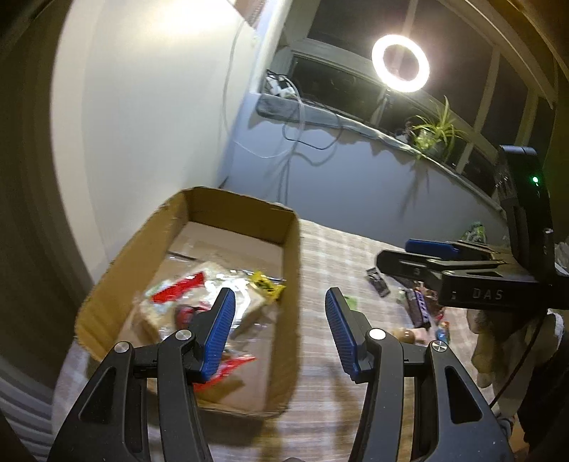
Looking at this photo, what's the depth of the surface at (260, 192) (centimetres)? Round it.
~82 cm.

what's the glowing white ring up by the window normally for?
It's used to give off light.

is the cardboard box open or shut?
Open at the top

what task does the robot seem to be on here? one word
Sorting

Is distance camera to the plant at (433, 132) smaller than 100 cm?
Yes.

